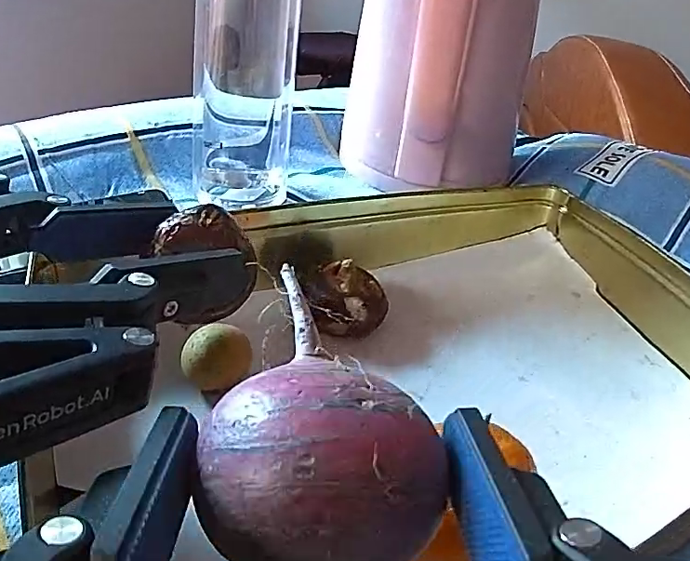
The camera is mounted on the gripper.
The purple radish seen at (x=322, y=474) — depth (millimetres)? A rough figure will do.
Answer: 94 mm
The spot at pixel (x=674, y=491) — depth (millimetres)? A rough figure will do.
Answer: 189 mm
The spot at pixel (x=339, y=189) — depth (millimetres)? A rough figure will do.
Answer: 406 mm
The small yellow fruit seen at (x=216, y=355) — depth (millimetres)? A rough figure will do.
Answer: 203 mm
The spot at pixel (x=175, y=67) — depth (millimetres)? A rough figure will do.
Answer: 2003 mm
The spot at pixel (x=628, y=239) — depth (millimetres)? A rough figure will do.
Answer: 281 mm
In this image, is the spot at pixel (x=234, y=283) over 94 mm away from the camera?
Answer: Yes
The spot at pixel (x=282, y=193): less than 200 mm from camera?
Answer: No
